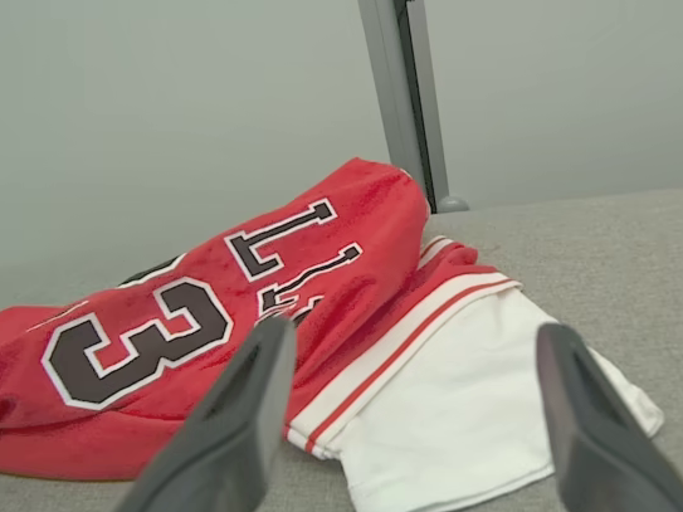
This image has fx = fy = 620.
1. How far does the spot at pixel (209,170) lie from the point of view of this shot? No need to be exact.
about 32 inches
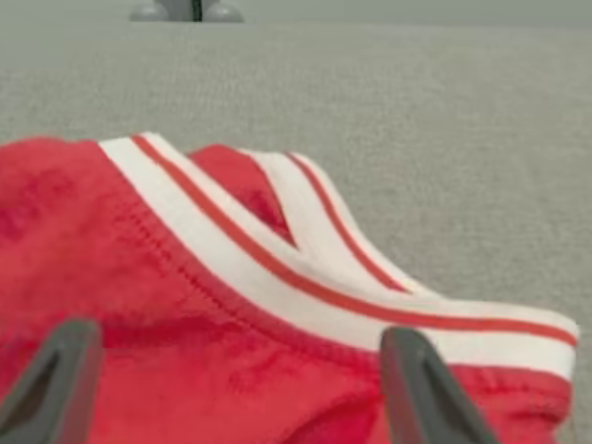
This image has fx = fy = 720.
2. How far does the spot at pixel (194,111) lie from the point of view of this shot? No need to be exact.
about 13 inches
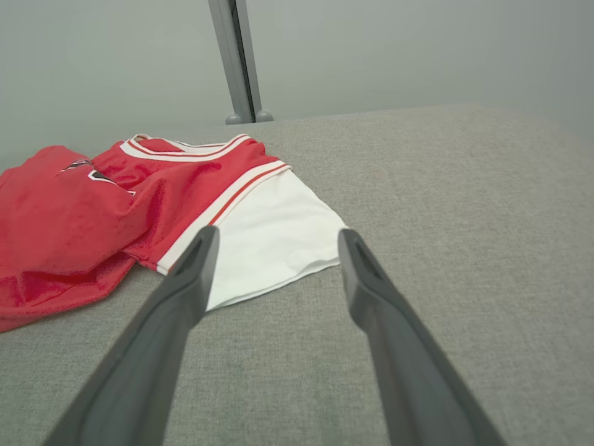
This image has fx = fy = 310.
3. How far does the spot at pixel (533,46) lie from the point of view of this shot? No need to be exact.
about 22 inches
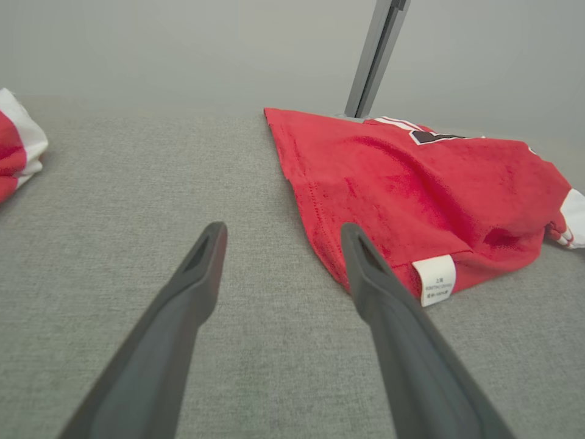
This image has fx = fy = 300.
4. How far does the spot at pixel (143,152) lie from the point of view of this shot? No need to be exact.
about 11 inches
